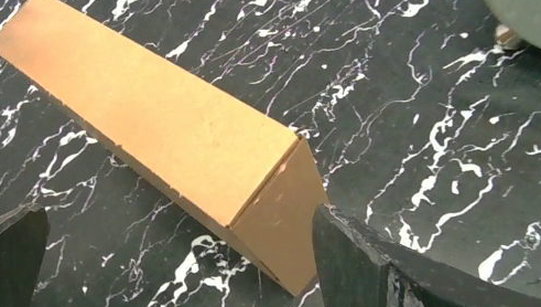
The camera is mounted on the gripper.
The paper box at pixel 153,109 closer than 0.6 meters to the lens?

yep

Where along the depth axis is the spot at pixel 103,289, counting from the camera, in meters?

Roughly 0.429 meters.

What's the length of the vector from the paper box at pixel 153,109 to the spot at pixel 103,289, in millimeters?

Around 236 millimeters.

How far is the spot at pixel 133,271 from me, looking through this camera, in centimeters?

Close to 43.0 centimeters.

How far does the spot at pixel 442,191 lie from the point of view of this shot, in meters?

Around 0.404 meters.

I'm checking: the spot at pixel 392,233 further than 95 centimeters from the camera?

nope

